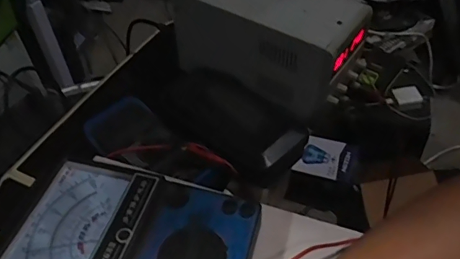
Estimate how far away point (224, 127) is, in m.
0.623
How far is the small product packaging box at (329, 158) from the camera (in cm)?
89.2
